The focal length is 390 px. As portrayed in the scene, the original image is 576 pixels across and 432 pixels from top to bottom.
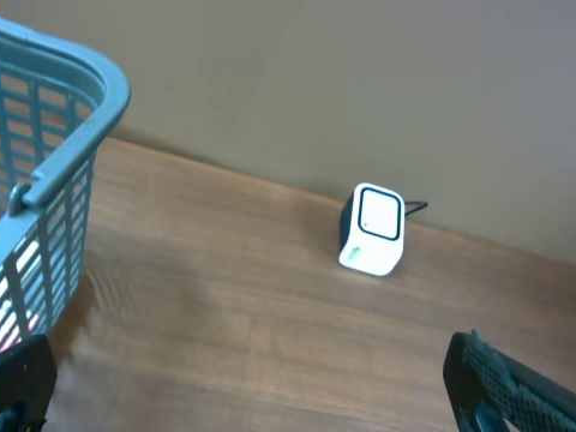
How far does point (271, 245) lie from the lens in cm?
61.3

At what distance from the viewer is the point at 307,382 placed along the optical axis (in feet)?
1.58

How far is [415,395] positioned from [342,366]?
0.10 metres

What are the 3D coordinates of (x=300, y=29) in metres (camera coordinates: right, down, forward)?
(0.016, -0.255, 0.535)

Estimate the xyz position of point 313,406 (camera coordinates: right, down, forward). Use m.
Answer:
(0.030, 0.227, 0.466)

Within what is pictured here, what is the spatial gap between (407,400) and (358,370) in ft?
0.23

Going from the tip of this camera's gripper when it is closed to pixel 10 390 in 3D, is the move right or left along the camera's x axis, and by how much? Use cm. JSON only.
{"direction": "left", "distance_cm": 4.6}

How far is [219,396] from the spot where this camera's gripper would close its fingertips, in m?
0.39

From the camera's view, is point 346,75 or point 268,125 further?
point 268,125

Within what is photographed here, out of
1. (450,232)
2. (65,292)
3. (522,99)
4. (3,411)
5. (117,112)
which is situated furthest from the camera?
(450,232)

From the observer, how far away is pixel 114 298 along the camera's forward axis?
0.47m

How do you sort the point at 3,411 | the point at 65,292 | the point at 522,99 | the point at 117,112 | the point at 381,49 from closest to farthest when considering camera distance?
the point at 3,411, the point at 117,112, the point at 65,292, the point at 381,49, the point at 522,99

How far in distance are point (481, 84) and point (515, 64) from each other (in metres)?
0.04

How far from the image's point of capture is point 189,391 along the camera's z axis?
1.395ft

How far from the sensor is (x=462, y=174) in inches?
27.74

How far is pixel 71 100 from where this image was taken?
0.32 meters

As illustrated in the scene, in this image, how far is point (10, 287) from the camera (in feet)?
0.77

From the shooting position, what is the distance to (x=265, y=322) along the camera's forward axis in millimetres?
519

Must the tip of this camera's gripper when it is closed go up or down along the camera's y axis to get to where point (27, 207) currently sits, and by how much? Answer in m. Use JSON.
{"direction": "up", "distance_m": 0.039}

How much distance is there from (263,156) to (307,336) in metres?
0.32

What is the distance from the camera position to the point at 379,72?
1.890 ft

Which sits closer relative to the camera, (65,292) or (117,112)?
(117,112)

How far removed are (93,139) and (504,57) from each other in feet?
1.79

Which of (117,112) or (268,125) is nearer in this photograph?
(117,112)

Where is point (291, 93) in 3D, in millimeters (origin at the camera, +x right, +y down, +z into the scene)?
(3, -190, 604)

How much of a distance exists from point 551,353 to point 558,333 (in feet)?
0.19

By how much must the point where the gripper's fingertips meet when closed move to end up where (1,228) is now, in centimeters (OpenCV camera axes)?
(-14.1, -2.7, 9.6)
